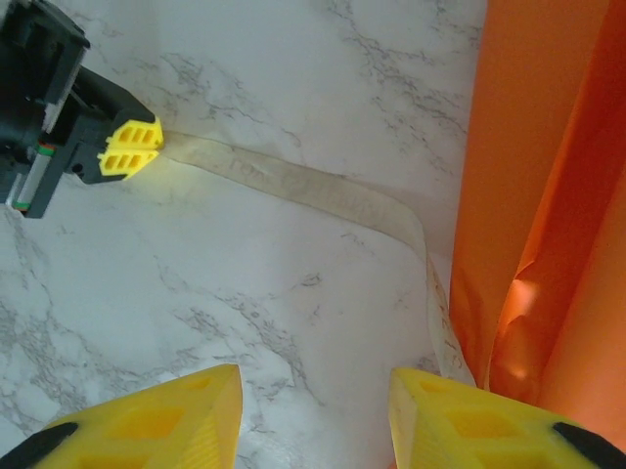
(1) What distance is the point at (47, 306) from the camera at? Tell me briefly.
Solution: Depth: 29.1 centimetres.
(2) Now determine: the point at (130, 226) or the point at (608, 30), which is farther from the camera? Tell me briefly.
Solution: Looks like the point at (130, 226).
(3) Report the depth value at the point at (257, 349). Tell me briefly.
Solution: Around 25.3 centimetres.
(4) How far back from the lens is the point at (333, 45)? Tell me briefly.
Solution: Its depth is about 26.1 centimetres.
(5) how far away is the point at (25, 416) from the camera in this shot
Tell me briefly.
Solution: The camera is 28.6 centimetres from the point at (25, 416).
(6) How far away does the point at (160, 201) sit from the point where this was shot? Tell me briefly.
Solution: Roughly 27.8 centimetres.
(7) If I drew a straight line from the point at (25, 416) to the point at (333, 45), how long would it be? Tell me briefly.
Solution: Estimated: 35.1 centimetres.
